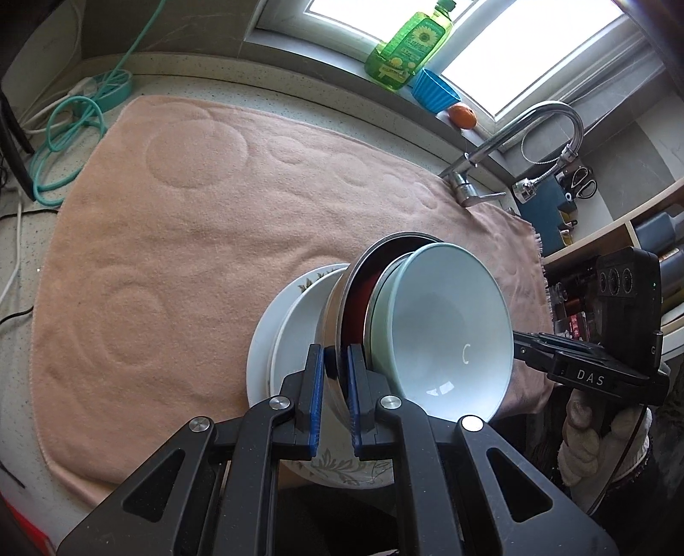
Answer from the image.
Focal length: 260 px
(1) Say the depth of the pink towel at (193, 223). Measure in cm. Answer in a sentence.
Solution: The camera sees the pink towel at (193, 223) at a depth of 20.9cm.
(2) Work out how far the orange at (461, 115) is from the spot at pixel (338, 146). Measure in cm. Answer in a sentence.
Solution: As the crow flies, the orange at (461, 115) to the spot at pixel (338, 146) is 38.1cm.
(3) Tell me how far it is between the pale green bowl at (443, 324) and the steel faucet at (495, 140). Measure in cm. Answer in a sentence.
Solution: A string stretched from the pale green bowl at (443, 324) to the steel faucet at (495, 140) would measure 39.3cm.
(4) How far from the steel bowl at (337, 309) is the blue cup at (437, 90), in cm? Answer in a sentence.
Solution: A straight line from the blue cup at (437, 90) to the steel bowl at (337, 309) would be 54.4cm long.
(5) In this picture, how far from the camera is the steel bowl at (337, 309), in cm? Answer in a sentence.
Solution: The steel bowl at (337, 309) sits 12.6cm from the camera.
